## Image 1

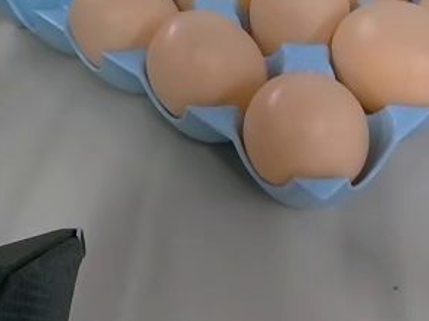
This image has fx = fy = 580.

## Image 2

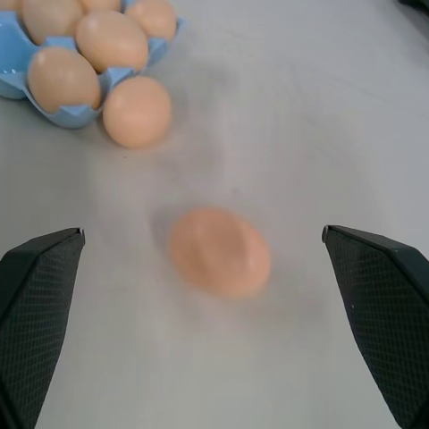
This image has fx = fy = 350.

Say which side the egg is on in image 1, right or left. Right.
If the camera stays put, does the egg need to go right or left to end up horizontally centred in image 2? Right.
